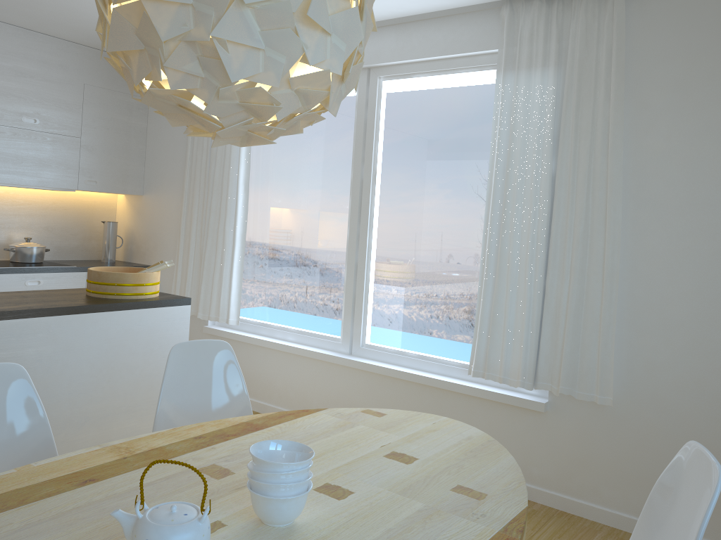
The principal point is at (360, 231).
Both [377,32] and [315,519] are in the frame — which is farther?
[377,32]

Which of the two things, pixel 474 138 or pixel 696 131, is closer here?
pixel 696 131

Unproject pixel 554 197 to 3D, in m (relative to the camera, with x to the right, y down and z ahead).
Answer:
(1.01, -0.17, 3.24)

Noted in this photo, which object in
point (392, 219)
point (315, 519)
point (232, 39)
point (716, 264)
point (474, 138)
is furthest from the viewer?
point (392, 219)

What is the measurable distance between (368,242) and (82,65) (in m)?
2.79

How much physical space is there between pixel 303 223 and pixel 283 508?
10.4 feet

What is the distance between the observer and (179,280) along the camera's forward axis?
502cm

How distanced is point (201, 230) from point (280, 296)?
88 cm

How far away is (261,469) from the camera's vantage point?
1.39m

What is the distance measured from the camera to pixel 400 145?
4013 millimetres

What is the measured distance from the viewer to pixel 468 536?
141 cm

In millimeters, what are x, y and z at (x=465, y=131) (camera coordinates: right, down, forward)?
(633, -595, 3745)

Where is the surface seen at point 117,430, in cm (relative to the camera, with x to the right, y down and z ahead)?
(-123, 101, 314)

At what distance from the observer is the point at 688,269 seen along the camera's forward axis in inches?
116

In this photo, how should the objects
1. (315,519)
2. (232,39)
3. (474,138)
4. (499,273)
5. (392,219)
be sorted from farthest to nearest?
(392,219) → (474,138) → (499,273) → (315,519) → (232,39)

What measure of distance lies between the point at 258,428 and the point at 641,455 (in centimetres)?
201

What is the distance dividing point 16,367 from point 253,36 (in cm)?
149

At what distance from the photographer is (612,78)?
3.09 metres

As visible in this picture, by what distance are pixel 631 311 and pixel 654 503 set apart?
1.46 meters

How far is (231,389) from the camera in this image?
259 cm

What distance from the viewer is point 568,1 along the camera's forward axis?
10.8 ft

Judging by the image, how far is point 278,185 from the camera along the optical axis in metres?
4.64

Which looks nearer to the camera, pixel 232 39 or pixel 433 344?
pixel 232 39
